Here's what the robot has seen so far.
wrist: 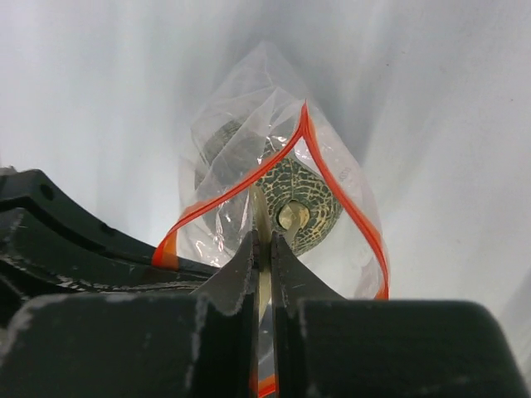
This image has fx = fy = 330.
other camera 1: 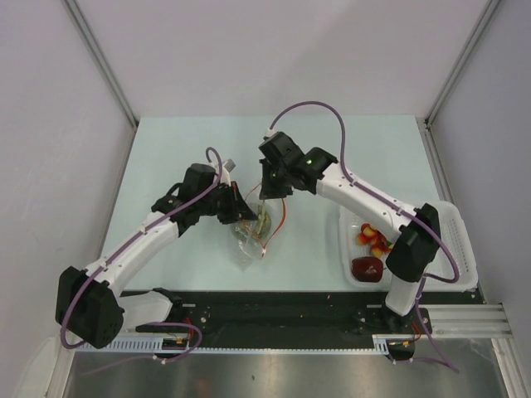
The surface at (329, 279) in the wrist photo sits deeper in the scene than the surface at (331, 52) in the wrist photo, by 2.0 inches.
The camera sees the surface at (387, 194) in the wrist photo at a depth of 11.9 inches.
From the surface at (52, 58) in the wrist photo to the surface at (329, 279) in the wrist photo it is 17.2 inches.
